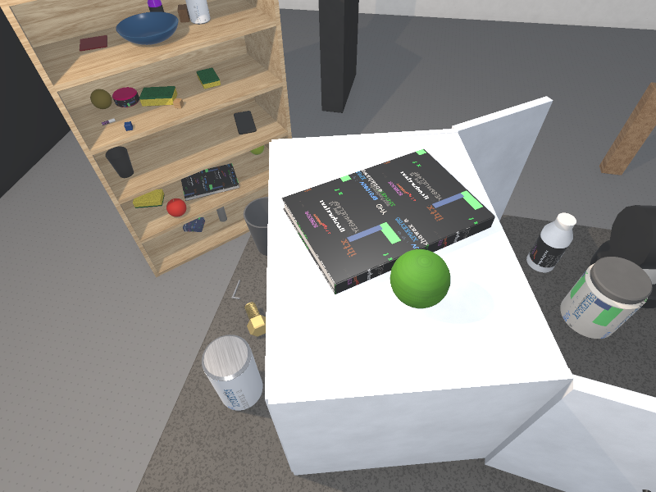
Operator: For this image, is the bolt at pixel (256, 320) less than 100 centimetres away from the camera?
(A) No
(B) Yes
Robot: (B) Yes
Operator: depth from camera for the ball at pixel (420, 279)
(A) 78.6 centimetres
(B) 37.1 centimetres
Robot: (B) 37.1 centimetres
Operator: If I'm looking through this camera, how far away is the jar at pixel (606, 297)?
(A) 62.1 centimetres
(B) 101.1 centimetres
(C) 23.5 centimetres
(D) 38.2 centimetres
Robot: (A) 62.1 centimetres
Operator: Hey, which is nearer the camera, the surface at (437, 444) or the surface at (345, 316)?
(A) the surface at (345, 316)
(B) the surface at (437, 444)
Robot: (A) the surface at (345, 316)
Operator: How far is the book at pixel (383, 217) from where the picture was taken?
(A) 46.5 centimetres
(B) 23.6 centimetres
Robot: (A) 46.5 centimetres
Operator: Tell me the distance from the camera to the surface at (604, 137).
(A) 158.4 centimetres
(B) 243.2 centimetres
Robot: (B) 243.2 centimetres
